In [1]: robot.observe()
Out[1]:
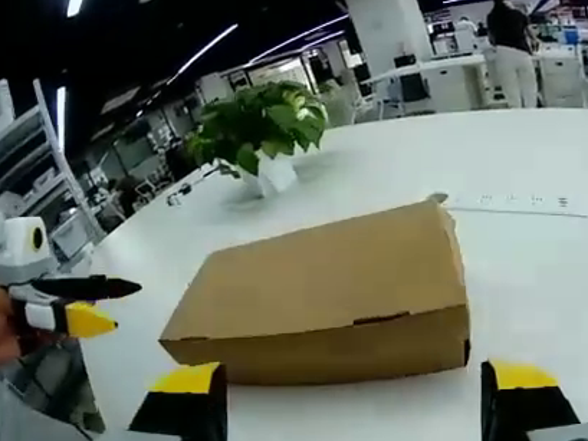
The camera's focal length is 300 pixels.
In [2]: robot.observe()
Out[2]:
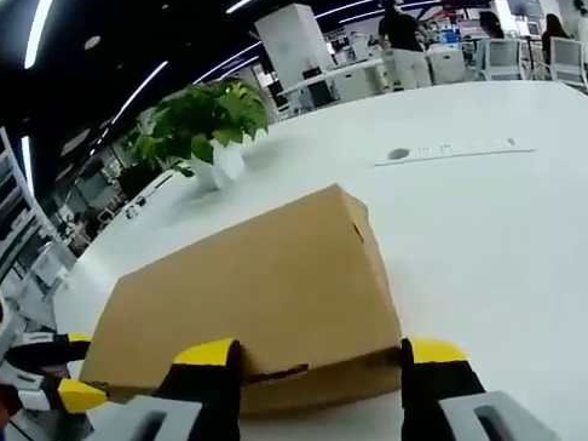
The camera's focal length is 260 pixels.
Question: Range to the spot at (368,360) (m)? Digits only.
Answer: 0.093

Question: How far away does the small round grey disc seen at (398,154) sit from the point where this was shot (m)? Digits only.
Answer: 0.407

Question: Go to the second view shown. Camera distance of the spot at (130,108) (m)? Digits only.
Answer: 4.755

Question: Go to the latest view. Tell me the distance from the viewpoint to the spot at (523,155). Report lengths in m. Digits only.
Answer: 0.260

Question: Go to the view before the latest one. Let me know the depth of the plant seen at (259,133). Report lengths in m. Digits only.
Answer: 0.674

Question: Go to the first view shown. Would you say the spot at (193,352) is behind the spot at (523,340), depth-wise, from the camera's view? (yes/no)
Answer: yes

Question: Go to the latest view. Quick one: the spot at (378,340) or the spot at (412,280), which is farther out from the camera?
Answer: spot at (412,280)

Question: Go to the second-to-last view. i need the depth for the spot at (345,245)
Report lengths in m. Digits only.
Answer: 0.289

